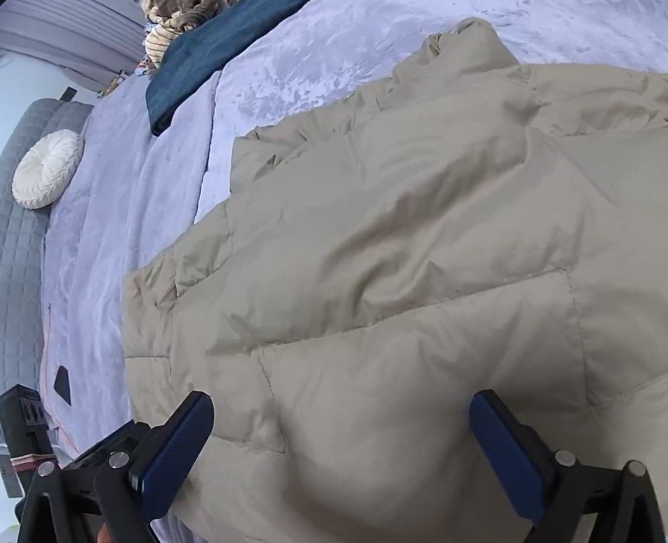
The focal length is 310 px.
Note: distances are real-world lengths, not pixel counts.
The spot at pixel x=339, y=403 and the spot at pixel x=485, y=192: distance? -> Around 11 cm.
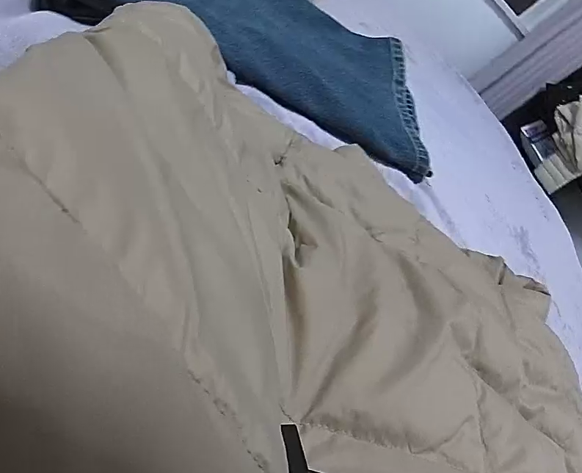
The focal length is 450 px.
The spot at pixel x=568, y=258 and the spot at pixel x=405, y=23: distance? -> Around 78 cm.
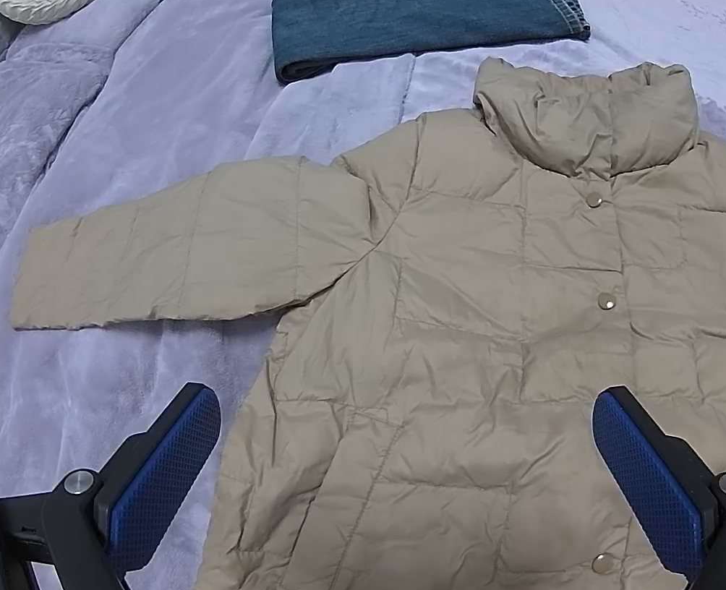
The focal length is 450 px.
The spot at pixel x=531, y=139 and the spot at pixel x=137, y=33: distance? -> Around 88 cm.
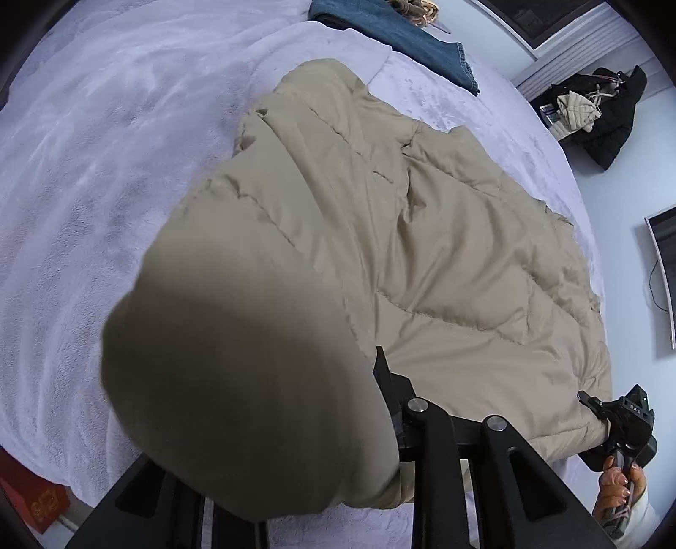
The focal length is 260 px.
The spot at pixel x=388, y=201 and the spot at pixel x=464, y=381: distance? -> Around 12 cm.
